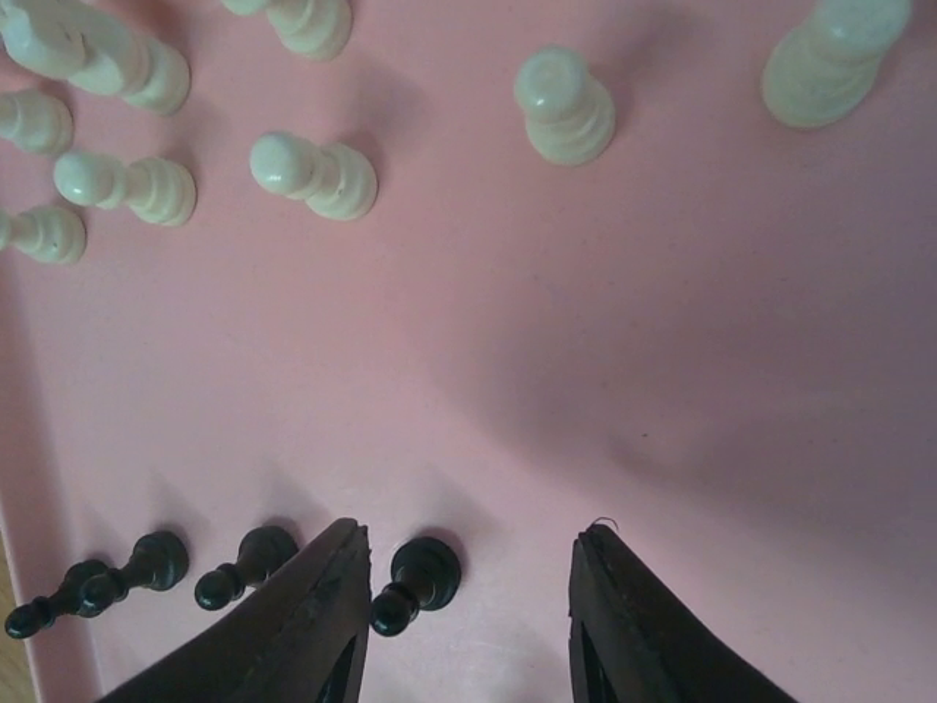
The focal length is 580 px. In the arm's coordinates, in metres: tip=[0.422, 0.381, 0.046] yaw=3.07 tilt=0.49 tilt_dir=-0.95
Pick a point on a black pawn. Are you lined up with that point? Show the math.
Black pawn: pixel (425, 567)
Where the gripper would land: (516, 503)
Gap right in the image ≈ -0.018 m
Gap up in the image ≈ -0.014 m
Image right, in the arm's axes = (cos(yaw), sin(yaw)) = (cos(3.07), sin(3.07)) = (-0.997, 0.072)
Image up, in the arm's axes = (-sin(yaw), cos(yaw)) = (-0.072, -0.997)
Move = gap right * image right + gap up * image up = -0.018 * (-0.997, 0.072) + (-0.014) * (-0.072, -0.997) = (0.019, 0.013) m
New position = tip + move = (0.422, 0.381) + (0.019, 0.013) = (0.441, 0.394) m
Distance to move = sqrt(0.019^2 + 0.013^2) = 0.023 m
Lined up (within 0.02 m)? 0.023 >= 0.02, so no
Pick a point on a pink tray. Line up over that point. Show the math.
Pink tray: pixel (671, 337)
Where the gripper would land: (516, 503)
Gap right in the image ≈ 0.030 m
Gap up in the image ≈ 0.035 m
Image right, in the arm's axes = (cos(yaw), sin(yaw)) = (cos(3.07), sin(3.07)) = (-0.997, 0.072)
Image up, in the arm's axes = (-sin(yaw), cos(yaw)) = (-0.072, -0.997)
Move = gap right * image right + gap up * image up = 0.030 * (-0.997, 0.072) + 0.035 * (-0.072, -0.997) = (-0.032, -0.033) m
New position = tip + move = (0.422, 0.381) + (-0.032, -0.033) = (0.390, 0.348) m
Distance to move = sqrt((-0.032)^2 + (-0.033)^2) = 0.046 m
Lined up before the move (within 0.02 m)? 0.046 >= 0.02, so no
